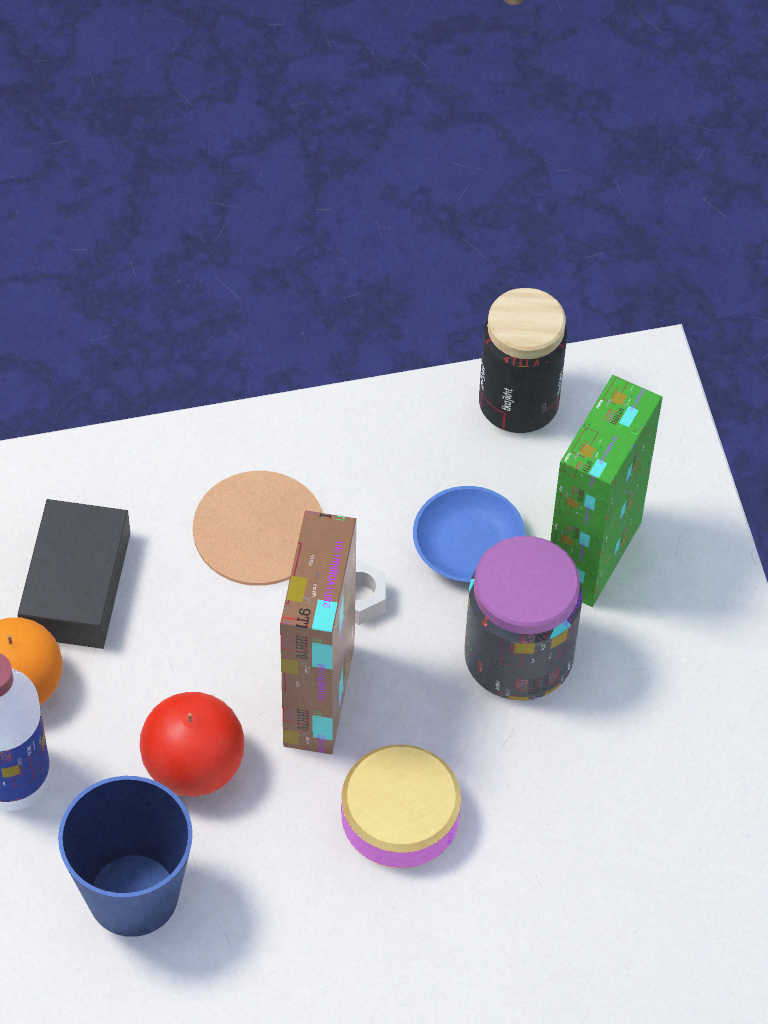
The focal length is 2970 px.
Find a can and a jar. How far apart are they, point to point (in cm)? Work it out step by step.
Can: at (400, 806), depth ≈ 209.9 cm
Jar: at (522, 360), depth ≈ 222.6 cm
Offset across the image ≈ 33.5 cm
Depth offset = 222.6 − 209.9 = 12.7 cm
Distance = √(offset across the image² + depth offset²) = √(33.5² + 12.7²) = 35.8 cm
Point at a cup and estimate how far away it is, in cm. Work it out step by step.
Location: (127, 852)
Edge pixels: (58, 838), (185, 869)
Size in the image = √((185 − 58)² + (869 − 838)²) = 131 px
Real size ≈ 9.0 cm
Distance = focal length × real size / size in the image = 2970 × 9.0 / 131 = 204.0 cm
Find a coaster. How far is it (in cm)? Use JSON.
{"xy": [252, 526], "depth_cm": 225.7}
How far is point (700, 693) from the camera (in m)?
2.191
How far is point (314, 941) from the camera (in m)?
2.081
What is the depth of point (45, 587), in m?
2.190
